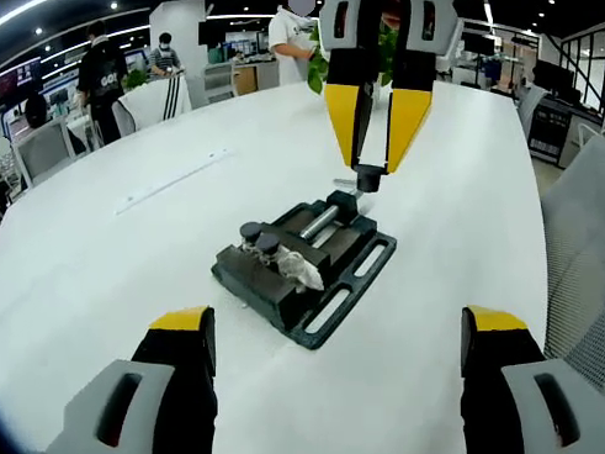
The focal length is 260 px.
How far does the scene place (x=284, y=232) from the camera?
0.767 feet

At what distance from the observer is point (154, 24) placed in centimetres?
335.5

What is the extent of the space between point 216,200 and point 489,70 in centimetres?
526.8

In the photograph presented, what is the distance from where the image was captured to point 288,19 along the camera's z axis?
121.1 centimetres

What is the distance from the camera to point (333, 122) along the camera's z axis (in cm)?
13.3

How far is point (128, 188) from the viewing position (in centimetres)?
43.7

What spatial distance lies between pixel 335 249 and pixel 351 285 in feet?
0.119

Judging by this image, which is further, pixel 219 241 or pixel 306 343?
pixel 219 241

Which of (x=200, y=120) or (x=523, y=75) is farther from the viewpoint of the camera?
(x=523, y=75)

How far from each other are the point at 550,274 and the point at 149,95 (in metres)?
1.283

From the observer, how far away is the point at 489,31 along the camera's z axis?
3104mm

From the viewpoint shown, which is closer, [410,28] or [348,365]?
[410,28]

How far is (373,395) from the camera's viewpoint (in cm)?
15.1

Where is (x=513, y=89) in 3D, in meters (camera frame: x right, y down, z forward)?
(3.752, -2.398, 3.033)

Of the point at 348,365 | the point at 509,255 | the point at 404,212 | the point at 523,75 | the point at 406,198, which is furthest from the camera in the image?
the point at 523,75

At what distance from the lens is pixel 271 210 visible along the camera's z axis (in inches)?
13.43

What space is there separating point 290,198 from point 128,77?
10.028 feet

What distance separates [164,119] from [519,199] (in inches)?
46.26

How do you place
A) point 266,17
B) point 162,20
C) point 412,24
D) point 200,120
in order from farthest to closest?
point 266,17 → point 162,20 → point 200,120 → point 412,24

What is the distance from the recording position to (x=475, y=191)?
33.6cm

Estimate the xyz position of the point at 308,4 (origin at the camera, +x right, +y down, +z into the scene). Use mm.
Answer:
(-9, -1354, 1171)

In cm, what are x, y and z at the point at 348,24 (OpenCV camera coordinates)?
(2.2, -11.2, 11.1)

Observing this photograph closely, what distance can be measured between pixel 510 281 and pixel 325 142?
438 millimetres
